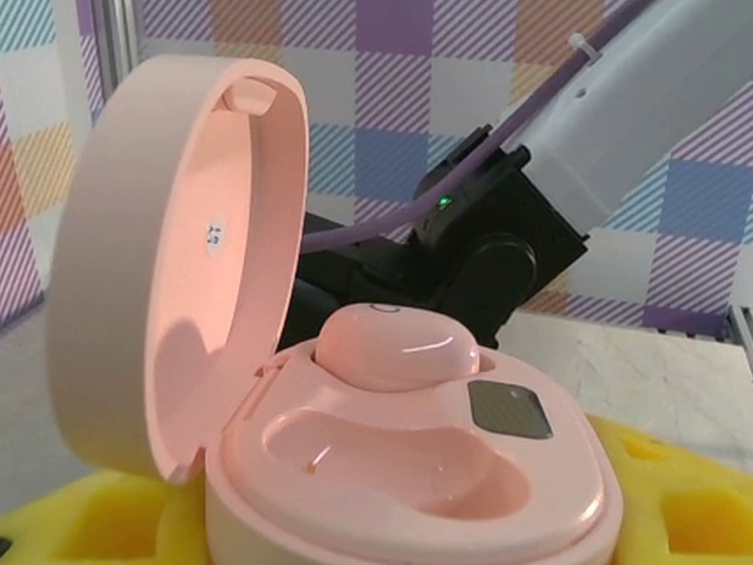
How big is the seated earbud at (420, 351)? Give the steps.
Physical span ≈ 2.0 cm
Opposite edges: (317, 344), (478, 355)
Span in pixels = √((478 - 317)² + (355 - 344)²) = 161 px
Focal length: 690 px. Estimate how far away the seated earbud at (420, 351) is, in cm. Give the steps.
Depth = focal length · physical span / span in pixels = 690 · 2.0 / 161 = 8.6 cm
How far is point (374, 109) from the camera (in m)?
0.793
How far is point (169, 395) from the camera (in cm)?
7.3
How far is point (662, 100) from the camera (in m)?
0.299
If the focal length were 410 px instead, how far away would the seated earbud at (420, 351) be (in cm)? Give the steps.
Depth = focal length · physical span / span in pixels = 410 · 2.0 / 161 = 5.1 cm
